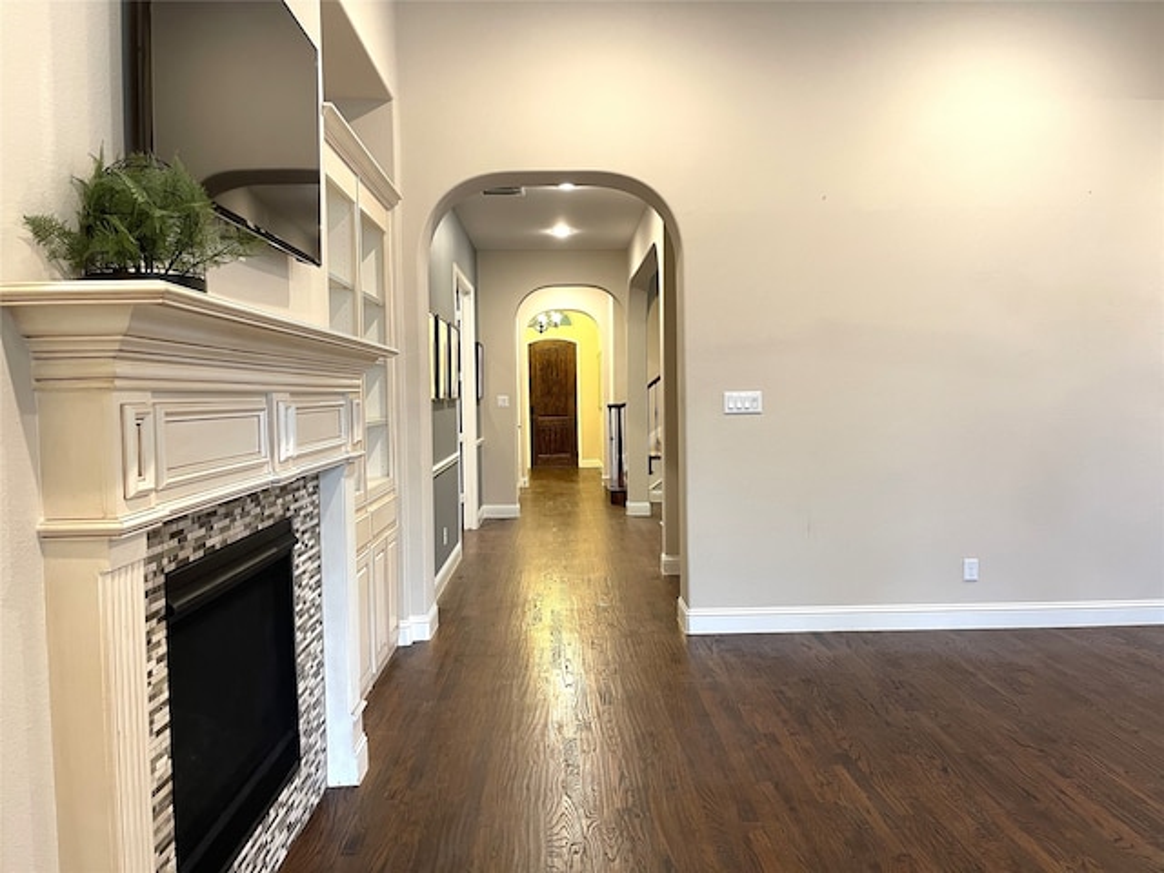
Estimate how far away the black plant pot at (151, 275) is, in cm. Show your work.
Opposite edges: (86, 272), (206, 284)
Real size ≈ 19.5 cm
Size in pixels = sqrt((206 - 86)^2 + (284 - 272)^2) = 121 px
Focal length ≈ 770 px
Depth = focal length * real size / size in pixels = 770 * 19.5 / 121 = 124.1 cm
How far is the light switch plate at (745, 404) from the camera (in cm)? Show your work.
Opposite edges: (723, 402), (762, 402)
Real size ≈ 19.9 cm
Size in pixels = 762 - 723 = 39 px
Depth = focal length * real size / size in pixels = 770 * 19.9 / 39 = 392.9 cm
